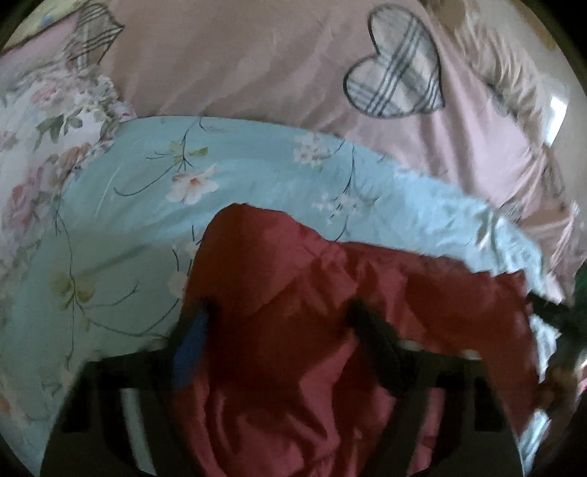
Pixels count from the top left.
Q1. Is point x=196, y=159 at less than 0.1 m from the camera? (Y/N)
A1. N.

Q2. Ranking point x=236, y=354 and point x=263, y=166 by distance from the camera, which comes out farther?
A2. Point x=263, y=166.

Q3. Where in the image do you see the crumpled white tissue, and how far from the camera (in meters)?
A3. There isn't a crumpled white tissue in this view.

